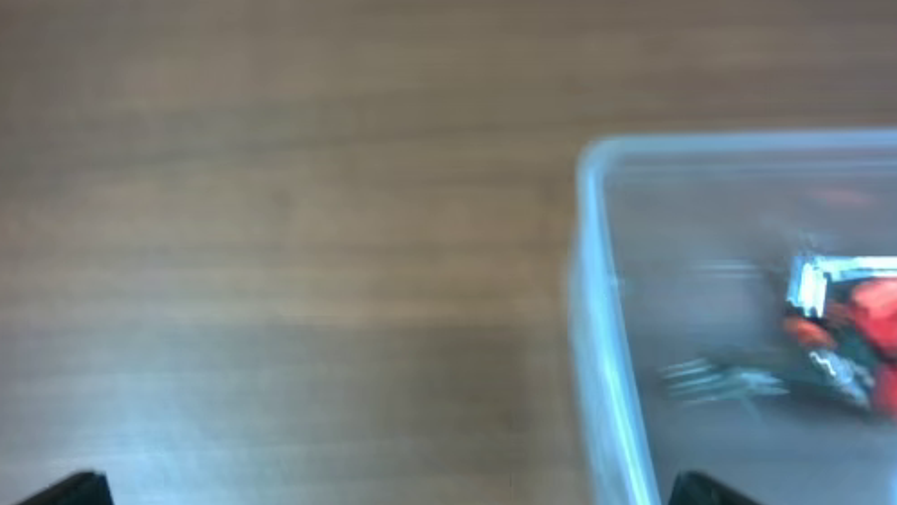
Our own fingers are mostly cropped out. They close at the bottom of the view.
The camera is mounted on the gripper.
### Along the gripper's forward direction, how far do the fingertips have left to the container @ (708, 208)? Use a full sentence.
Only counting the approach direction, the container @ (708, 208) is forward of the fingertip plane by 209 mm.

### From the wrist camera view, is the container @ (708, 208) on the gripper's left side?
No.

